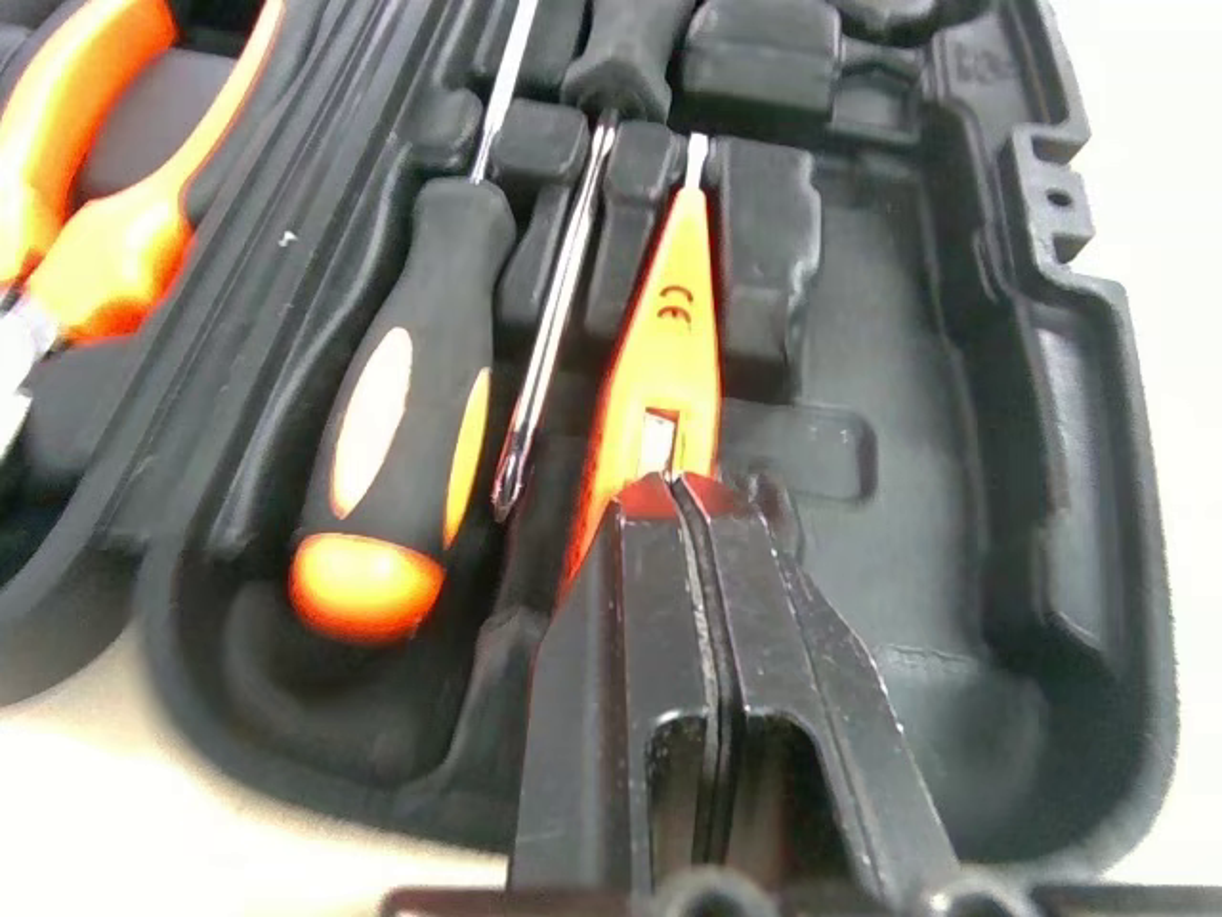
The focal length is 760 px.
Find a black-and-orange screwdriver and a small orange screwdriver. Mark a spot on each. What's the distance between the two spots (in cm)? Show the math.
Black-and-orange screwdriver: pixel (392, 486), depth ≈ 10.8 cm
Small orange screwdriver: pixel (659, 402), depth ≈ 11.5 cm
Gap in the image plane ≈ 4.1 cm
Depth gap = 11.5 - 10.8 = 0.7 cm
Straight-line distance = √(gap in the image plane² + depth gap²) = √(4.1² + 0.7²) = 4.2 cm
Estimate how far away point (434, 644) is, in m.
0.108
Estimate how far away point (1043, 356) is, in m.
0.131
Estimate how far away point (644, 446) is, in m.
0.113
